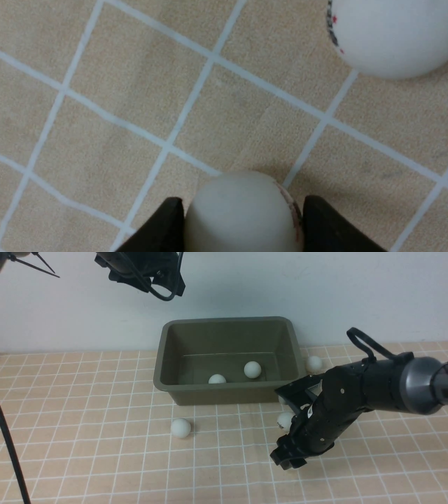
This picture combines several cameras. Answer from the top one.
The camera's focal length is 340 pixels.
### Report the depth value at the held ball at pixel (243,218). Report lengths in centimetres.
9.6 centimetres

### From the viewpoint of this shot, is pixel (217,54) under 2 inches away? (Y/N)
N

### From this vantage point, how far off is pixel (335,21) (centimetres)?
9.6 centimetres

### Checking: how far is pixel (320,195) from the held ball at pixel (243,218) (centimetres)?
4.6 centimetres

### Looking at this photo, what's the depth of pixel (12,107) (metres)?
0.140 metres

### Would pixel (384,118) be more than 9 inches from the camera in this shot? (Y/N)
N

